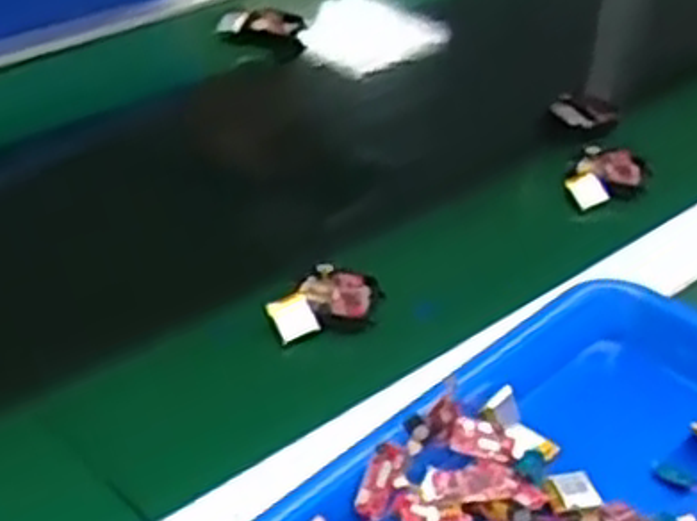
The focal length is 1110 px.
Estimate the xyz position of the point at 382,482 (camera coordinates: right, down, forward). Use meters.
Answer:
(0.013, 0.086, 0.426)

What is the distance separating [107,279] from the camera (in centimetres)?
106.6

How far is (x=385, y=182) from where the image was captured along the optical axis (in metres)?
1.362

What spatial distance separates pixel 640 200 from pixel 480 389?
0.711 feet

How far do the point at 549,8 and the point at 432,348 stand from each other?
0.869 m

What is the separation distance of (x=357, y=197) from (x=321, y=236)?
0.213 ft

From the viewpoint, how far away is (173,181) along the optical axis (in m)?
1.144

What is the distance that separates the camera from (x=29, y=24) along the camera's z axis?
0.751m

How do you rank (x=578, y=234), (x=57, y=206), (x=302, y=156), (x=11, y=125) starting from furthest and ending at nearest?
(x=302, y=156) > (x=57, y=206) > (x=11, y=125) > (x=578, y=234)

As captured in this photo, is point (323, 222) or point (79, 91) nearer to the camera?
point (79, 91)

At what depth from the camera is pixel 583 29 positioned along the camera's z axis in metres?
1.315

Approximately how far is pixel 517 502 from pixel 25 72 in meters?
0.495

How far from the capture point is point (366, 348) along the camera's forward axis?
1.774 ft

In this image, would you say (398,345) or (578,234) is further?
(578,234)

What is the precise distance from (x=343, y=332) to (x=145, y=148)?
619 millimetres

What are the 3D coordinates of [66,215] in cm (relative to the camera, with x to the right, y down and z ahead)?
(-26.2, -4.2, 102.5)

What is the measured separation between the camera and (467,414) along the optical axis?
46.5 centimetres

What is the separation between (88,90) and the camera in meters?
0.786

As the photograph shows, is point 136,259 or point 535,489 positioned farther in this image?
point 136,259

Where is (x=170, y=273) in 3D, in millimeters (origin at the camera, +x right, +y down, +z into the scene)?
(-184, 14, 1138)

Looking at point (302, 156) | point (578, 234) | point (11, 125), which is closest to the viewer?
point (578, 234)

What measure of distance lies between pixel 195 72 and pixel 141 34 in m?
0.051

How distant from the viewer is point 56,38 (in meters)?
0.769
